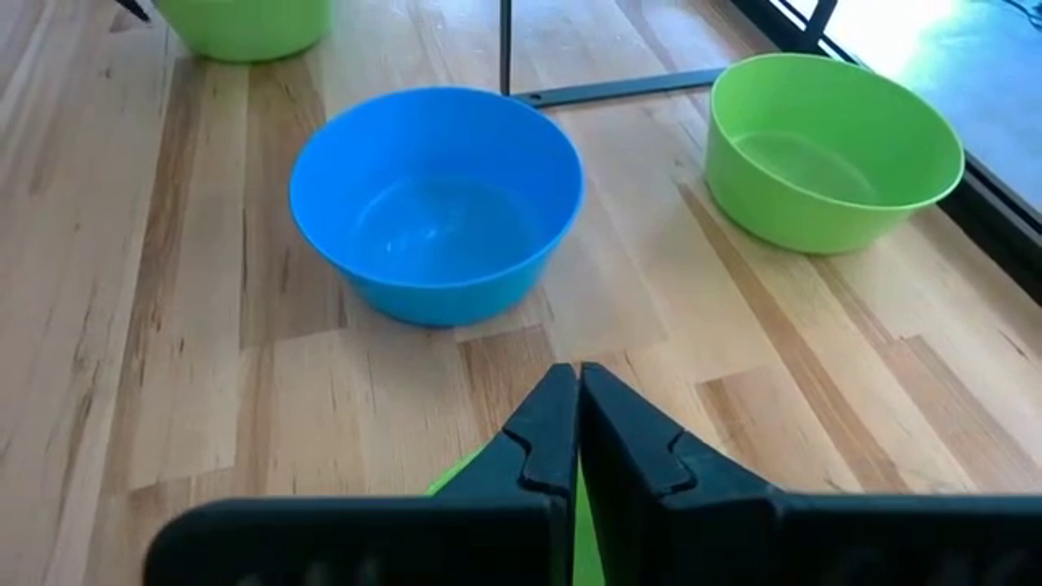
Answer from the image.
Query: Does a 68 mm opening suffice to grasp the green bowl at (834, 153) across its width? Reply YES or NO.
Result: NO
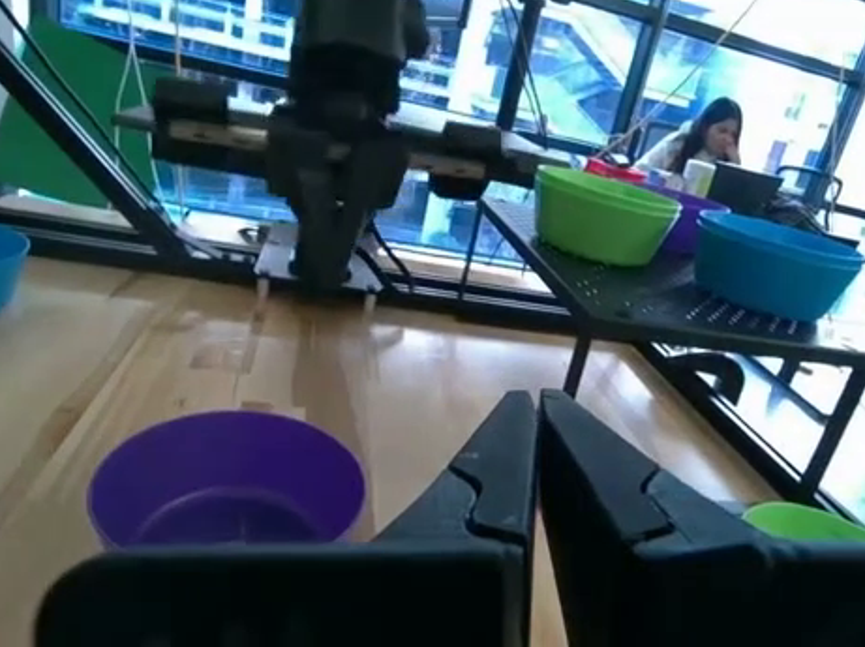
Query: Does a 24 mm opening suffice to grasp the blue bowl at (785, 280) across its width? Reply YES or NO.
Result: NO
